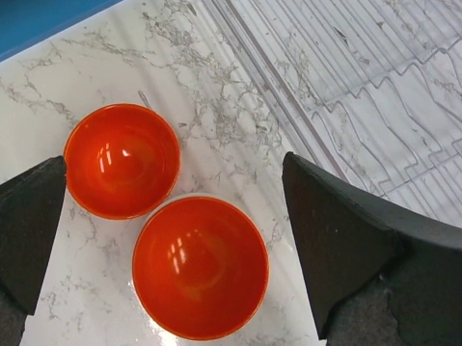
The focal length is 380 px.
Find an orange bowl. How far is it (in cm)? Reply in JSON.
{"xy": [201, 254], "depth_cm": 34.5}
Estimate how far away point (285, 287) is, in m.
0.367
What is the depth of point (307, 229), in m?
0.121
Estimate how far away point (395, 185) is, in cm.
39.5
